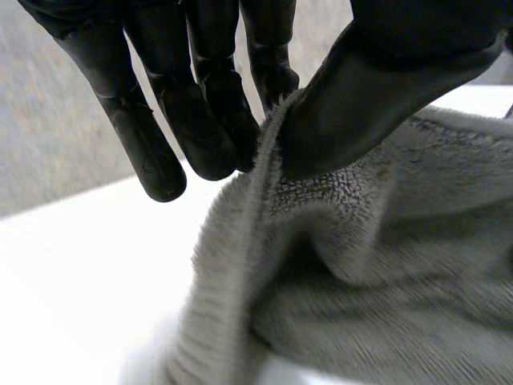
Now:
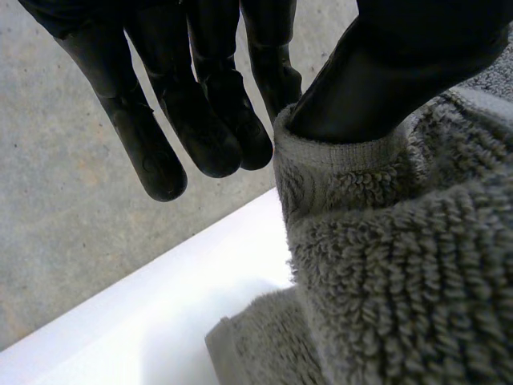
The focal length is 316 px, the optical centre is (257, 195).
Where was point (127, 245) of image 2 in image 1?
[50, 181]
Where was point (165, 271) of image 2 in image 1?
[73, 210]
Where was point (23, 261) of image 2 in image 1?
out of view
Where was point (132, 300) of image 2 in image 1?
[41, 226]
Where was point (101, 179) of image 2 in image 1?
[34, 127]
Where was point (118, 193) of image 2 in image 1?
[47, 141]
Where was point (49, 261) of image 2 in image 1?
out of view
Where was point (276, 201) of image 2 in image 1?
hidden
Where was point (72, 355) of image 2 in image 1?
out of view
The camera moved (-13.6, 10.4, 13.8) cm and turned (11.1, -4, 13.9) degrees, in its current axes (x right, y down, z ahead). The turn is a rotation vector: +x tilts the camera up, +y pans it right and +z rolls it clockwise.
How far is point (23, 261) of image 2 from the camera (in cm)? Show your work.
In image 1: out of view, so can't triangulate
Depth by eye: about 40.0 cm
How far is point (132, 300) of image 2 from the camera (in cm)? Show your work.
In image 1: (41, 226)
Lens distortion: small
Corrected for the turn = (41, 226) rotated by (-11.1, 4, -13.9) degrees = (82, 336)
Shift in x = 82 - 132 = -50 px
Pixels from centre = 82 - 257 = -175 px
Depth = (focal length * move right - pixels from centre * move ahead) / shift = (316 * (-13.6) - (-175) * 13.8) / (-50) = (-4297.6 - (-2415)) / (-50) = -1882.6 / (-50) = 37.7 cm
